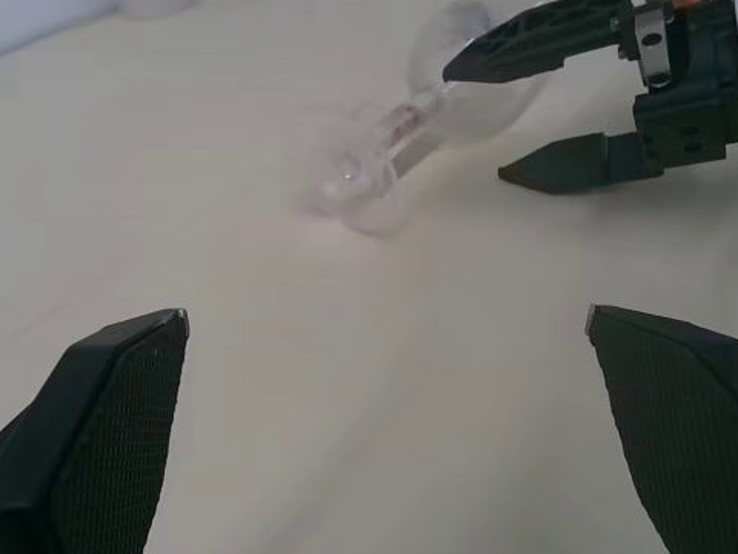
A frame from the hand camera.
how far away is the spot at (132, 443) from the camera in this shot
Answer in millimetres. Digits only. 75
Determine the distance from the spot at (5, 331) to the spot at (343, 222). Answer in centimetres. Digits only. 16.9
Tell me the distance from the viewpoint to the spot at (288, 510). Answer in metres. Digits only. 0.198
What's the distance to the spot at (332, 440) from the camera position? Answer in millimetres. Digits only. 216
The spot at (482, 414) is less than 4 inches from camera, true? nope
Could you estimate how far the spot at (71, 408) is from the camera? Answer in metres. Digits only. 0.065
